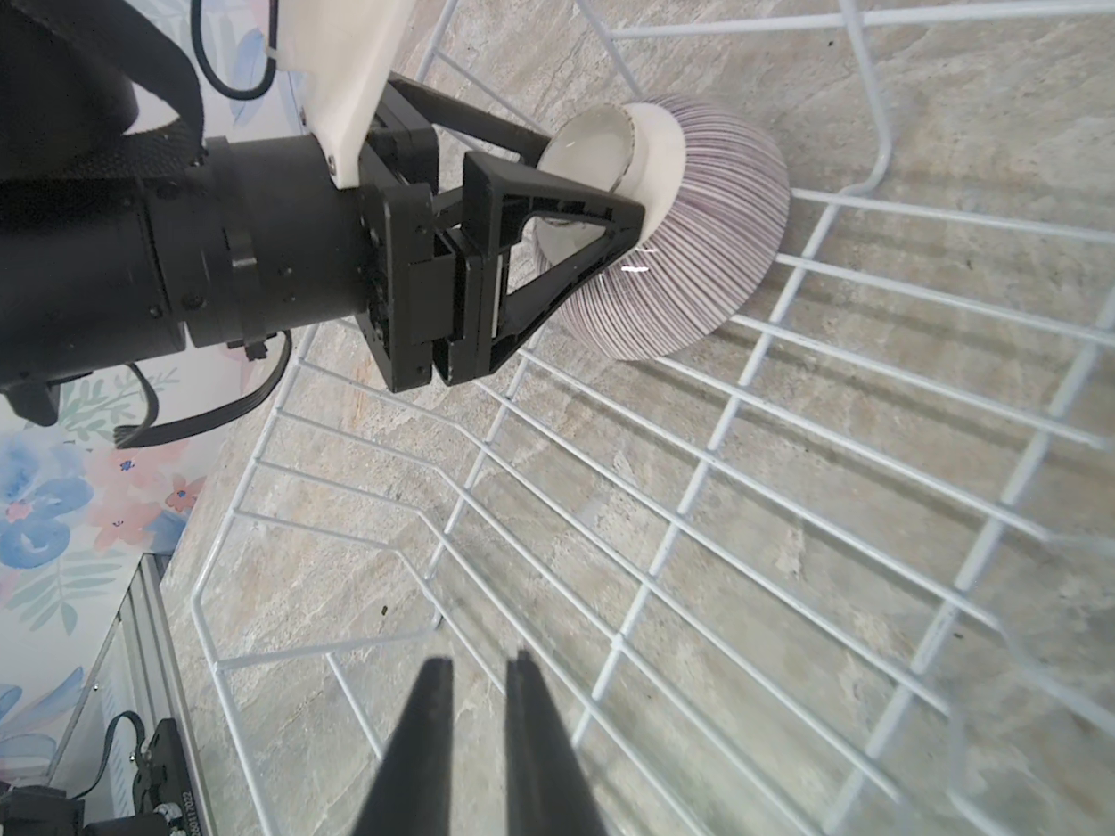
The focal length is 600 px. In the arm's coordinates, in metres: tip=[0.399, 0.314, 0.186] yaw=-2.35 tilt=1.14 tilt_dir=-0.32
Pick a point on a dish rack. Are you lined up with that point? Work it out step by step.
Dish rack: pixel (793, 733)
Where the gripper would land if lowered vertically: (813, 686)
Error right in the picture ≈ -0.009 m
Error up in the picture ≈ -0.013 m
Picture right, in the arm's axes = (cos(yaw), sin(yaw)) = (cos(-2.35), sin(-2.35)) = (-0.703, -0.711)
Picture up, in the arm's axes = (-sin(yaw), cos(yaw)) = (0.711, -0.703)
Move = error right · picture right + error up · picture up = -0.009 · (-0.703, -0.711) + (-0.013) · (0.711, -0.703) = (-0.003, 0.016) m
Goal = tip + move = (0.399, 0.314) + (-0.003, 0.016) = (0.396, 0.330) m
Length of the move = √((-0.003)² + 0.016²) = 0.016 m
Lined up (within 0.02 m)? 0.016 < 0.02, so yes
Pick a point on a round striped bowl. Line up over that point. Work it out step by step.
Round striped bowl: pixel (680, 284)
Where the gripper would land if lowered vertically: (813, 686)
Error right in the picture ≈ 0.002 m
Error up in the picture ≈ 0.123 m
Picture right, in the arm's axes = (cos(yaw), sin(yaw)) = (cos(-2.35), sin(-2.35)) = (-0.703, -0.711)
Picture up, in the arm's axes = (-sin(yaw), cos(yaw)) = (0.711, -0.703)
Move = error right · picture right + error up · picture up = 0.002 · (-0.703, -0.711) + 0.123 · (0.711, -0.703) = (0.086, -0.088) m
Goal = tip + move = (0.399, 0.314) + (0.086, -0.088) = (0.485, 0.226) m
Length of the move = √(0.086² + (-0.088)²) = 0.123 m
Lined up already (within 0.02 m)? 0.123 ≥ 0.02, so no
